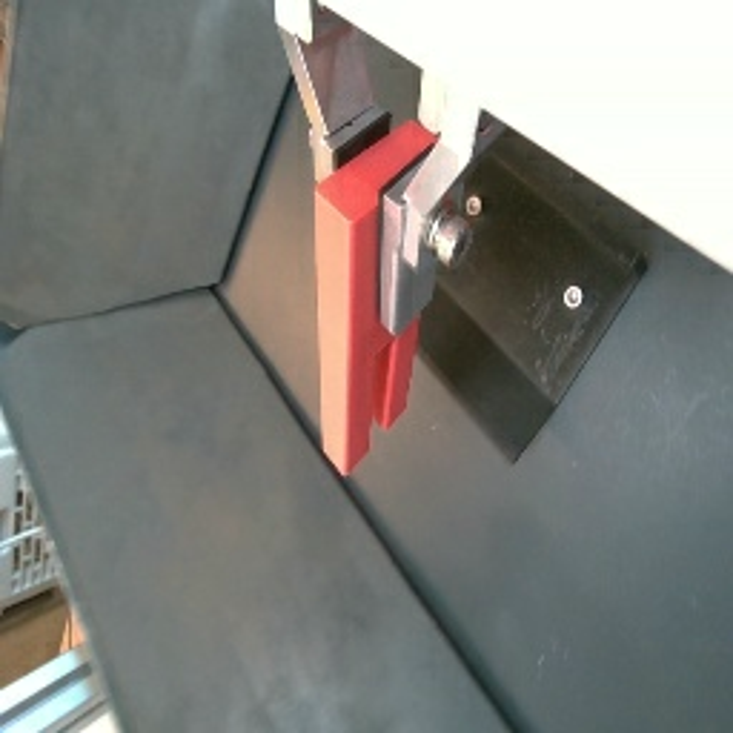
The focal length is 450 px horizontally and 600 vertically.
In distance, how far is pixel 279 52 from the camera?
36.6 centimetres

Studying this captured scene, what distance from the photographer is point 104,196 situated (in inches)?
16.01

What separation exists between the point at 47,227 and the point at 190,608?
0.296 m

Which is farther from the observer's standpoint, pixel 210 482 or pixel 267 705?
pixel 210 482

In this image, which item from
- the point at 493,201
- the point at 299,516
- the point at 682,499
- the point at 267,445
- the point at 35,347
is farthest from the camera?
the point at 35,347

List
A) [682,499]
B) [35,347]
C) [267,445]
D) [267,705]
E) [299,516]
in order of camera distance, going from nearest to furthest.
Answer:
[682,499] < [267,705] < [299,516] < [267,445] < [35,347]

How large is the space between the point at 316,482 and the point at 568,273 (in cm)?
22.3

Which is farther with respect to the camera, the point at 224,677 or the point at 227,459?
the point at 227,459

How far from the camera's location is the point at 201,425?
15.67 inches

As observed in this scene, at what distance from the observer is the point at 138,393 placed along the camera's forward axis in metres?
0.414

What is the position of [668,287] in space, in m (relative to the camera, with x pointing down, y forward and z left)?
(-0.032, 0.240, -0.169)

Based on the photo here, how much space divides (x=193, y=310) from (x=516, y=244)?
1.029 feet

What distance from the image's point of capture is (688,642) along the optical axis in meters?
0.245

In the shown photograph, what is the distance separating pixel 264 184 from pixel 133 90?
121 mm

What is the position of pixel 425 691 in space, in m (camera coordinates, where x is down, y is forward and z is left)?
(0.170, 0.309, -0.047)

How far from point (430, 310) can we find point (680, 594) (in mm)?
187

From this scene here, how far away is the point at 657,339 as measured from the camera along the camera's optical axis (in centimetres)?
24.4

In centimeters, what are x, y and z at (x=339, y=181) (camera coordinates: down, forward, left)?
(-3.7, 12.0, 0.5)

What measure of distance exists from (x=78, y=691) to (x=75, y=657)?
0.071 feet

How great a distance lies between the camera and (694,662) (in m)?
0.244

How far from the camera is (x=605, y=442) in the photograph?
10.33 inches

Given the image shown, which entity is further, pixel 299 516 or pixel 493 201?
pixel 299 516

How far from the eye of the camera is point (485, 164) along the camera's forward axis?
0.933 ft
